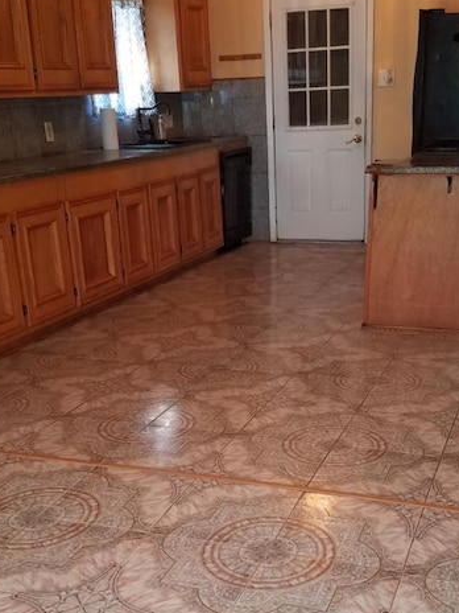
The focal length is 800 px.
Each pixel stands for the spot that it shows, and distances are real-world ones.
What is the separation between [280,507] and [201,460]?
471 millimetres

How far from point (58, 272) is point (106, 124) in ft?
5.48

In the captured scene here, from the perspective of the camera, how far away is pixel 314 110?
688cm

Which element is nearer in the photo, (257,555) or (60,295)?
(257,555)

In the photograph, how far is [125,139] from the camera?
258 inches

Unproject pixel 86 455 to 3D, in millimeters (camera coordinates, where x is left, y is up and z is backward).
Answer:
(536, -557, -2982)

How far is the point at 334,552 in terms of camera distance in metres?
2.24

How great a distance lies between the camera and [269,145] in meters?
7.08

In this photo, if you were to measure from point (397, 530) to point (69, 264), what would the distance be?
2976 mm

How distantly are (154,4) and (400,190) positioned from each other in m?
3.12

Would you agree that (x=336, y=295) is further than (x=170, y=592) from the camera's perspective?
Yes

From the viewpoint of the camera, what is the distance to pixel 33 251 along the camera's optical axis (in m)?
4.48

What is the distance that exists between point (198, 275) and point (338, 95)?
2.00 m

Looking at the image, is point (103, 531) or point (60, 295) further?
point (60, 295)

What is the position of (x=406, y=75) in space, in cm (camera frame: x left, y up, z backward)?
(-140, 180, -647)

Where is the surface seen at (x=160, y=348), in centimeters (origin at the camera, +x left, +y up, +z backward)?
(37, -23, -432)

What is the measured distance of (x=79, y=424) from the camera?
10.8 ft

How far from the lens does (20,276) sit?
4.37 m

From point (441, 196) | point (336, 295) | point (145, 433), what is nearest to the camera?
point (145, 433)

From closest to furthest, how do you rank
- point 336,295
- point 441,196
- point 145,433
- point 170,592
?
point 170,592 < point 145,433 < point 441,196 < point 336,295

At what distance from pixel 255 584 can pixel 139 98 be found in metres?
5.02

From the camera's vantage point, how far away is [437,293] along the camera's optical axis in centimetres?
435

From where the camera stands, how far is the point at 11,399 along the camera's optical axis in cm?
363
